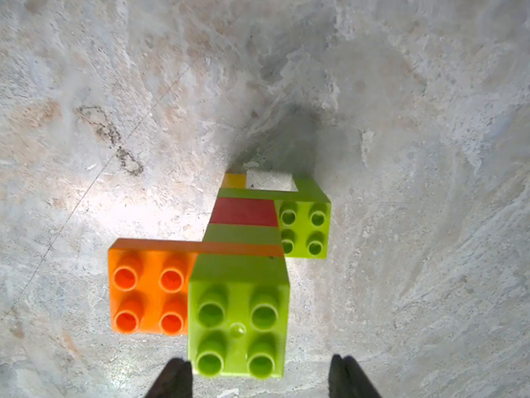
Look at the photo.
### If the two objects were slid sideways until they lined up along the camera's line of sight, which would block the other from view, the lime green brick located at (240,286) or the green body brick located at (302,206)?
the lime green brick

### Would the green body brick located at (302,206) take up more of the picture if it were relocated to the lime green brick located at (240,286)'s position?
yes

